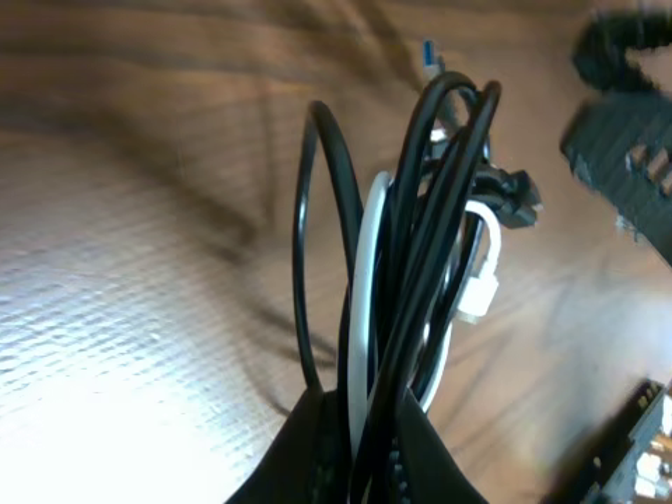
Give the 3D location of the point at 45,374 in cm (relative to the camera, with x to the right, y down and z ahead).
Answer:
(-9.1, 3.8, 14.6)

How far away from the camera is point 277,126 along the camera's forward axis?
0.18 metres

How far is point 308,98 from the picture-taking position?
0.19m

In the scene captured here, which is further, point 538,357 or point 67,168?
point 538,357

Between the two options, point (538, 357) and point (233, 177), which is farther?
point (538, 357)

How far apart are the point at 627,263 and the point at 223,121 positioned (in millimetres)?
416

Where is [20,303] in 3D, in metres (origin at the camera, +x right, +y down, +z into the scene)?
(-0.094, 0.015, 0.139)

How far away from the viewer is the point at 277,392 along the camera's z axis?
201 millimetres

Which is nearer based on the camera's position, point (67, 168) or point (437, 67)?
point (67, 168)

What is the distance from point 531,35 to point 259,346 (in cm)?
24.2

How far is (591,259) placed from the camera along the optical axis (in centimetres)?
37.2

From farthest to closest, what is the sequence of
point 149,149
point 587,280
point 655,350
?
point 655,350
point 587,280
point 149,149

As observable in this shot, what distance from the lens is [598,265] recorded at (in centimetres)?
38.1

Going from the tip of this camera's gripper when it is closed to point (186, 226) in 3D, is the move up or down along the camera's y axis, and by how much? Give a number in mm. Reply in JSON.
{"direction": "up", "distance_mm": 43}

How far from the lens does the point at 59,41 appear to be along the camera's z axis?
0.442ft

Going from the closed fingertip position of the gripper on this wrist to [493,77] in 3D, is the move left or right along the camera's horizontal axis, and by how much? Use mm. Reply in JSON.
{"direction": "right", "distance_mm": 86}

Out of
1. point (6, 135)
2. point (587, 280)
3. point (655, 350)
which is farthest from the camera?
point (655, 350)

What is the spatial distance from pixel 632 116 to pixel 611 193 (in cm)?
1.9

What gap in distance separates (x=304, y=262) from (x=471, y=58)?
5.72 inches

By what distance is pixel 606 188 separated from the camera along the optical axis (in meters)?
0.11

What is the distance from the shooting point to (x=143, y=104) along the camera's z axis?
151 millimetres

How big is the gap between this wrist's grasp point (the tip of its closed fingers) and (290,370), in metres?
0.11

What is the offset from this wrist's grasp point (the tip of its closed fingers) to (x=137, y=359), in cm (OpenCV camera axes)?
(-7.3, 0.4, 6.8)

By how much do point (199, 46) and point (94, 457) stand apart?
146 millimetres

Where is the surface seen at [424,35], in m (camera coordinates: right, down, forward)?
(0.043, -0.105, 0.219)

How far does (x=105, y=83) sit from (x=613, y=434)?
55.2 centimetres

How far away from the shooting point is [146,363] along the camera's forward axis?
165mm
